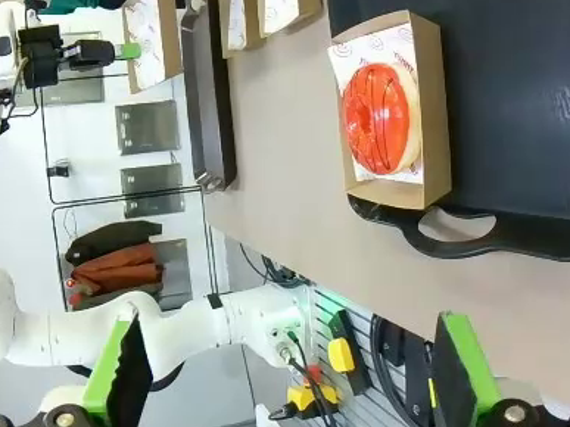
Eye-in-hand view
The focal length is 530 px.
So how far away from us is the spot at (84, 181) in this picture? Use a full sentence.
Measured from the camera, the spot at (84, 181) is 414.9 cm away.
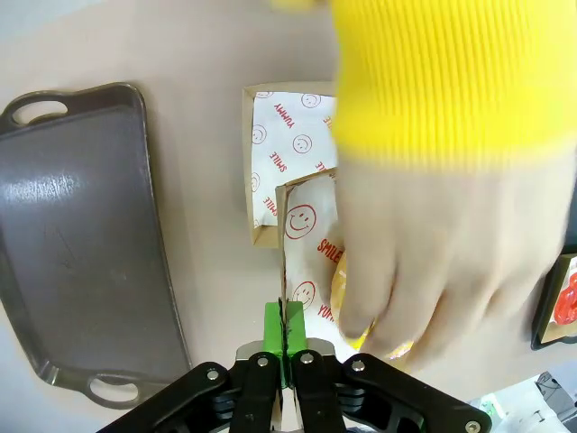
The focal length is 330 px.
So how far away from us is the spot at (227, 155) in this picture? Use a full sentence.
Measured from the camera, the spot at (227, 155) is 30.3 cm away.
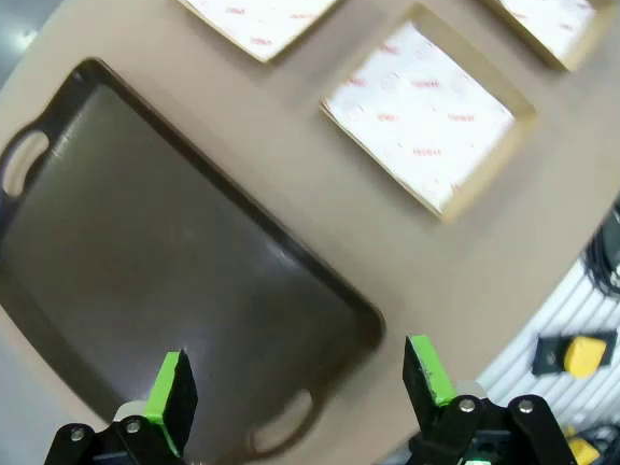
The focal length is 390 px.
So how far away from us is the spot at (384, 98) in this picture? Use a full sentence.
Measured from the camera, the spot at (384, 98) is 31.8 cm away.
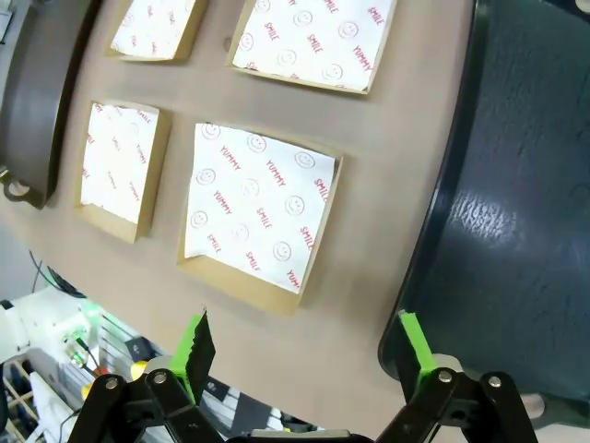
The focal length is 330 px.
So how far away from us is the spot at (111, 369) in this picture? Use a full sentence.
Measured from the camera, the spot at (111, 369) is 62.6 cm away.
